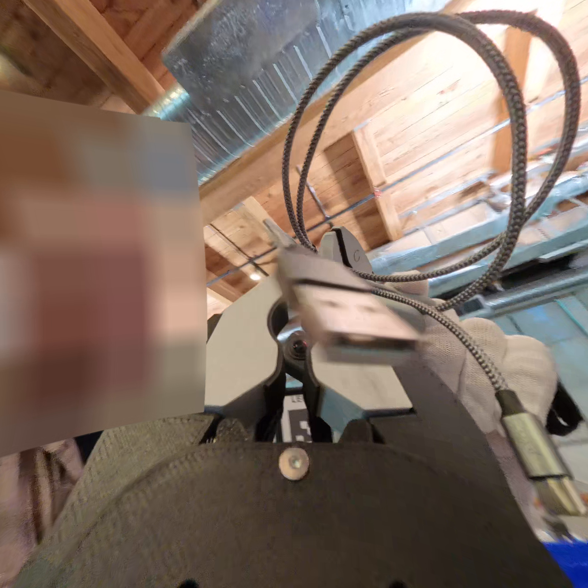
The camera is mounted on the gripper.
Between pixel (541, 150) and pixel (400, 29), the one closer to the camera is pixel (400, 29).
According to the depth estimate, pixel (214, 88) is one thousand two hundred thirty-two millimetres from the camera.
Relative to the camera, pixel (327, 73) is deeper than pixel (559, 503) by thirty-nine millimetres.
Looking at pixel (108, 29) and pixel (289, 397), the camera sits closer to pixel (289, 397).
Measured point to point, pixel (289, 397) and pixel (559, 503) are eight hundred six millimetres apart.
